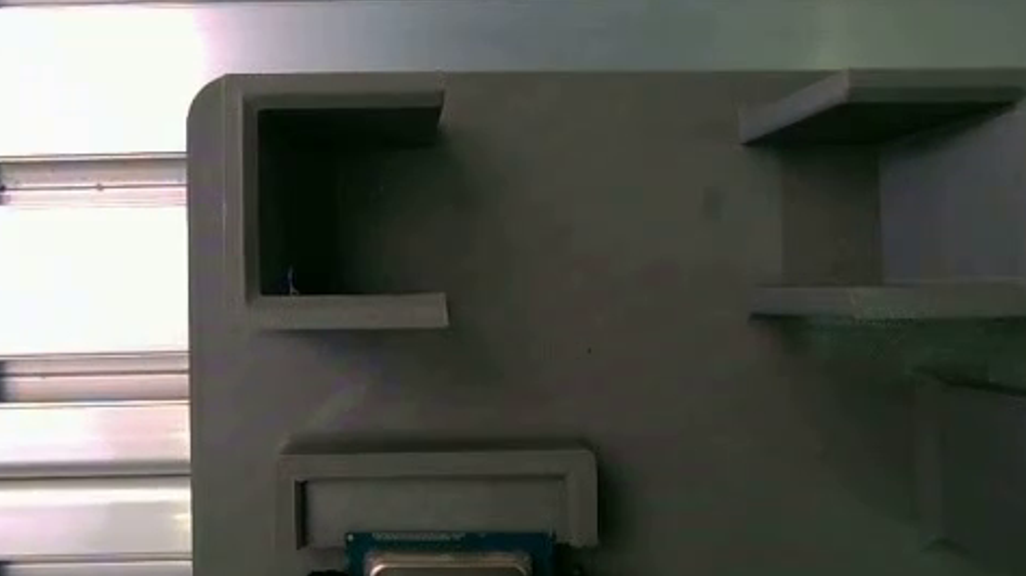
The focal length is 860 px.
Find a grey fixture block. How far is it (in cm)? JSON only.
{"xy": [923, 189], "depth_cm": 15.2}
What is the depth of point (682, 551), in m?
0.165
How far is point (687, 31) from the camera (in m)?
0.173
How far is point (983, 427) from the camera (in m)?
0.151
